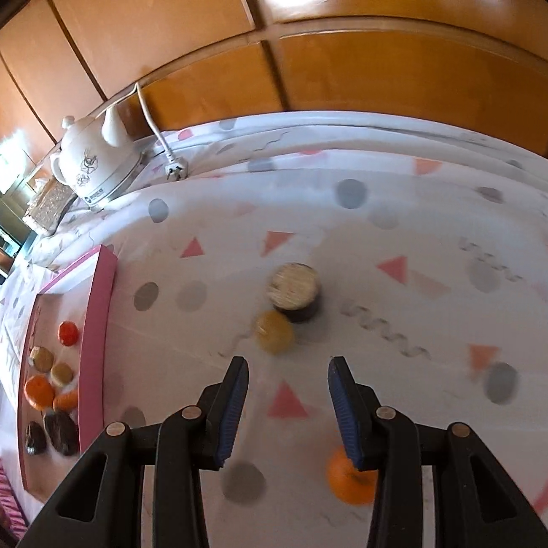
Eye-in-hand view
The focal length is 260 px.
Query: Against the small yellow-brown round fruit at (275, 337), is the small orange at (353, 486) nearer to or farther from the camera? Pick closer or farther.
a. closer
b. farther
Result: a. closer
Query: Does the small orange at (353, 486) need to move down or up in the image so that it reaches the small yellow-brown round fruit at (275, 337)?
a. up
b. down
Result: a. up
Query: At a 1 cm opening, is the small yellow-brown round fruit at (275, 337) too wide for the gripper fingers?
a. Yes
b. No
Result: a. Yes
